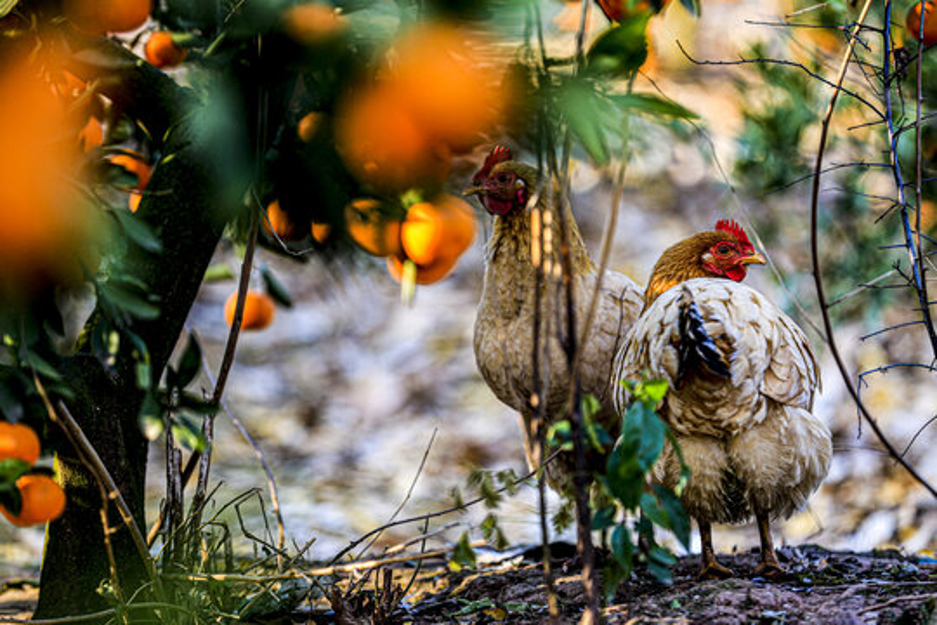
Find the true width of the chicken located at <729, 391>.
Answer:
Approx. 0.21 m
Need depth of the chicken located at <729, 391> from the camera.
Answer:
Approx. 1.45 m
